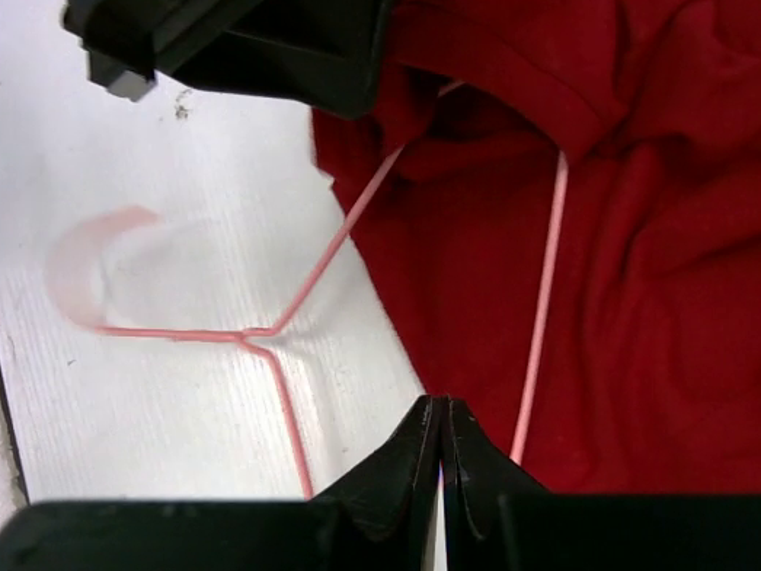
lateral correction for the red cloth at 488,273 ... right
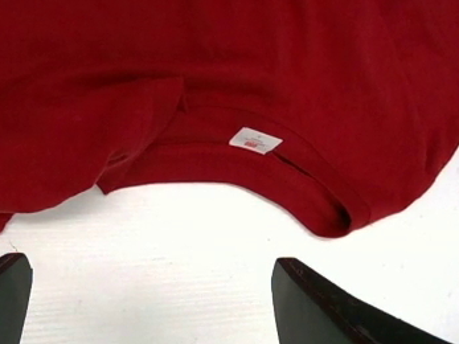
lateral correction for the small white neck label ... right
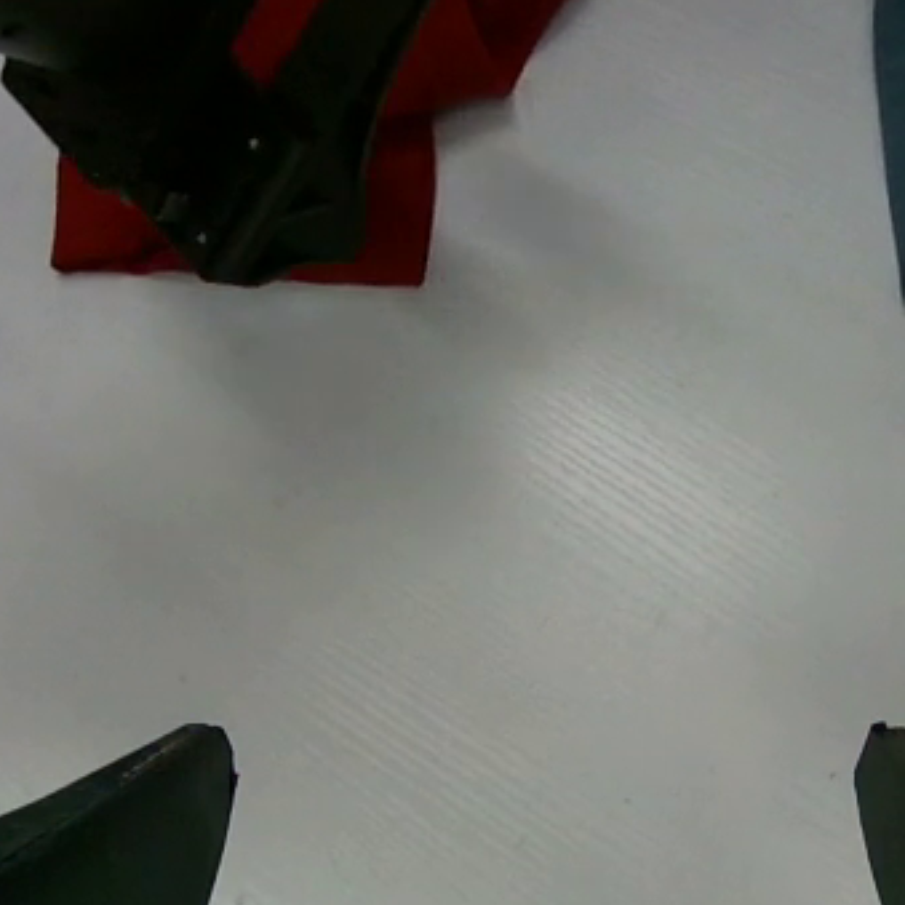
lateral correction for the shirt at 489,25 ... left
